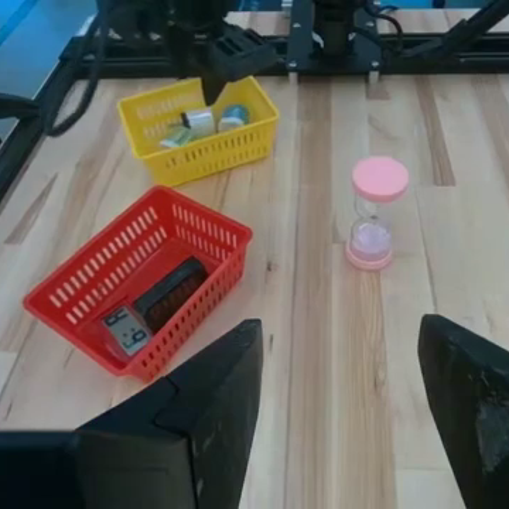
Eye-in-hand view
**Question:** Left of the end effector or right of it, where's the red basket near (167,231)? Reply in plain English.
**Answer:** With respect to the fingers, the red basket near (167,231) is located on the left.

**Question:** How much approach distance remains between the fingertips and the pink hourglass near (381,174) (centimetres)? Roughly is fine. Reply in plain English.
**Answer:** The remaining forward travel before the fingers are even with the pink hourglass near (381,174) is 26 cm.

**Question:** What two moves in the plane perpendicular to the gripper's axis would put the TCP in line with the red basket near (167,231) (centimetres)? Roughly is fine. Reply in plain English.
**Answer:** To center the red basket near (167,231) on the tool axis, the gripper moves 14 cm to the left and 7 cm down.

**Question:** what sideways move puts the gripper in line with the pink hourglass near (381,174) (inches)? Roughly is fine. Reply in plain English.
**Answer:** The off-center distance of the pink hourglass near (381,174) from the gripper centerline is 2 in to the right.

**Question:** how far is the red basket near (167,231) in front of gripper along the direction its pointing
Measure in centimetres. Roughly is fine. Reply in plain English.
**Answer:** Depth-wise, along the approach, the red basket near (167,231) lies in front of the fingers by 33 cm.

